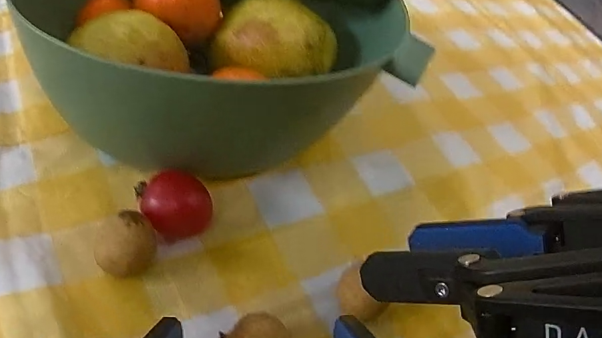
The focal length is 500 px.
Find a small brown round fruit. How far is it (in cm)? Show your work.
Position in the image: (123, 247)
Endpoints: (96, 263), (153, 228)
Size in the image = sqrt((153 - 96)^2 + (263 - 228)^2) = 67 px
Actual size: about 2.6 cm
Distance from the camera = focal length * actual size / size in the image = 500 * 2.6 / 67 = 19.4 cm
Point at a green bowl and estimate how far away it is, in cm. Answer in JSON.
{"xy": [153, 120], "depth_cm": 17.8}
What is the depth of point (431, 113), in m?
0.31
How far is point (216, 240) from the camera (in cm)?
21.7
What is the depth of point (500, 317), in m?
0.11
